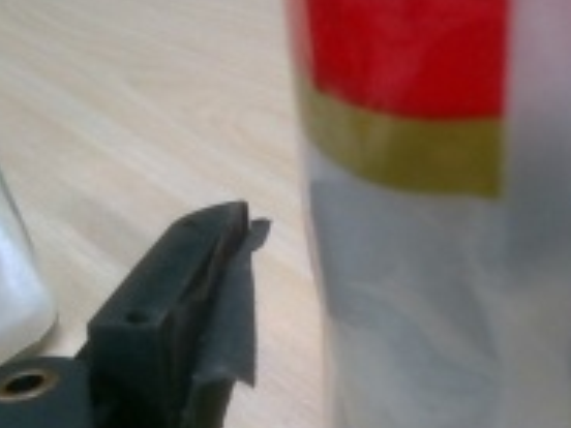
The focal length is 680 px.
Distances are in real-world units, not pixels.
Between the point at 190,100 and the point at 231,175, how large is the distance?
0.09 m

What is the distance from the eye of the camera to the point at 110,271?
265mm

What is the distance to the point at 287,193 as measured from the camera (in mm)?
292

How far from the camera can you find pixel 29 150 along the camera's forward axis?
35.2cm

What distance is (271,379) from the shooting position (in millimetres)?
211

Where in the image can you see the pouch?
(467, 187)

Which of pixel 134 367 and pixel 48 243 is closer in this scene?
pixel 134 367

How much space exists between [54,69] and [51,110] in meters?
0.06

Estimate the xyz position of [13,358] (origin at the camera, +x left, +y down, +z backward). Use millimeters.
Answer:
(87, 47, -233)

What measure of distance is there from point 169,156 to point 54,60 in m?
0.16

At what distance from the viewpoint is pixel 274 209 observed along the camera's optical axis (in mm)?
283

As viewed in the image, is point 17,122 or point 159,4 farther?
point 159,4

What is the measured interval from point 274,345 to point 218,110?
17.4cm

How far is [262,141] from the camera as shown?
0.33 metres

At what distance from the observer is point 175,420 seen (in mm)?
73

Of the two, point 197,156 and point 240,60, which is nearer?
point 197,156

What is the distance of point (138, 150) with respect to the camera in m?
0.34

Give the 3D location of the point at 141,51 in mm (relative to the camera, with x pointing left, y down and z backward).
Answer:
(89, -103, -439)
